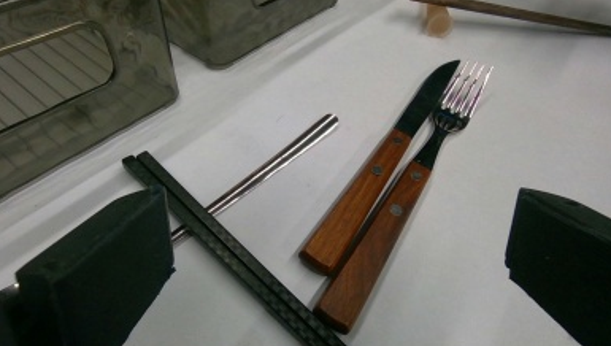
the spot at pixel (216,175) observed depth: 177 millimetres
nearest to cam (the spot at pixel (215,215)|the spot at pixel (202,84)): The spot at pixel (215,215)
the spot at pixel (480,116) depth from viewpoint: 232 millimetres
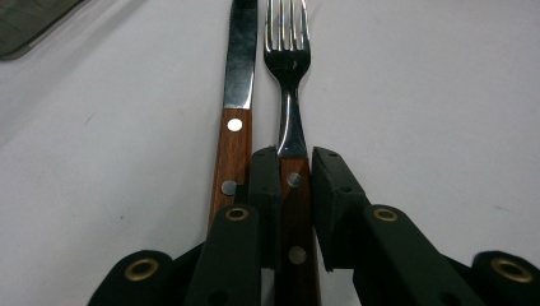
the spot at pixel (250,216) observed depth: 66 millimetres
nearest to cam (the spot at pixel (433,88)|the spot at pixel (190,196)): The spot at pixel (190,196)
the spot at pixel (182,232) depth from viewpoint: 105 millimetres
